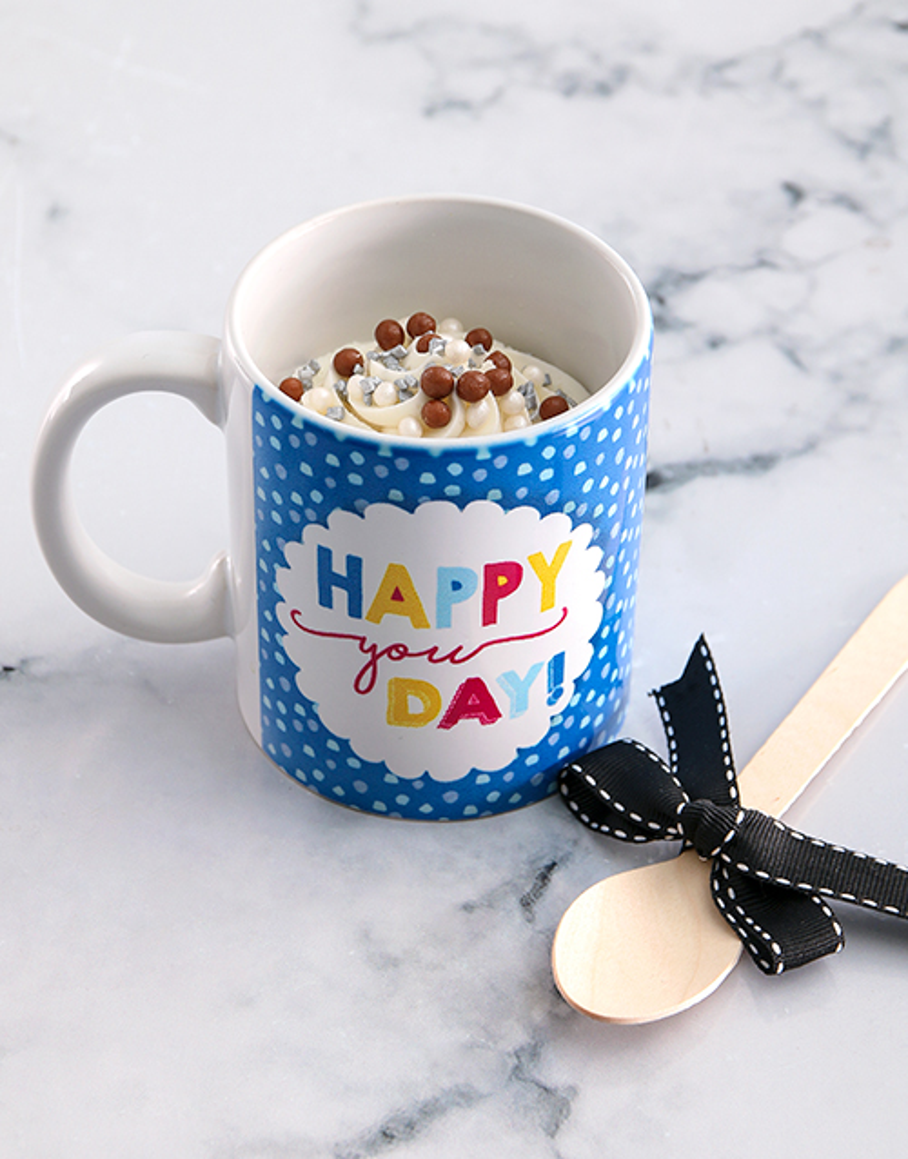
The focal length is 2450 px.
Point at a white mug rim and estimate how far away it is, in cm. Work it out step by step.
Pixel: (469, 440)
Edge pixels: (226, 313), (651, 331)
Apparent span = sqrt((651 - 226)^2 + (331 - 313)^2) = 425 px
Actual span ≈ 8.1 cm
Distance = focal length * actual span / apparent span = 2450 * 8.1 / 425 = 46.7 cm
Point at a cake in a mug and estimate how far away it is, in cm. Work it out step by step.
Pixel: (433, 380)
Edge pixels: (287, 376), (585, 391)
Apparent span = sqrt((585 - 287)^2 + (391 - 376)^2) = 298 px
Actual span ≈ 6.1 cm
Distance = focal length * actual span / apparent span = 2450 * 6.1 / 298 = 50.2 cm
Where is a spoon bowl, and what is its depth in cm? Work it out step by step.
Pixel: (654, 940)
Edge pixels: (558, 987), (714, 907)
Apparent span = sqrt((714 - 558)^2 + (987 - 907)^2) = 175 px
Actual span ≈ 3.4 cm
Distance = focal length * actual span / apparent span = 2450 * 3.4 / 175 = 47.6 cm
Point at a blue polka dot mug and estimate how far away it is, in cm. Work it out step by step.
Pixel: (398, 529)
Edge pixels: (387, 202), (414, 818)
Apparent span = sqrt((414 - 387)^2 + (818 - 202)^2) = 617 px
Actual span ≈ 12.0 cm
Distance = focal length * actual span / apparent span = 2450 * 12.0 / 617 = 47.6 cm
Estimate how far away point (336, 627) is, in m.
0.470
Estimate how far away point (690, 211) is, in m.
0.676
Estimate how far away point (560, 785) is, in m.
0.507
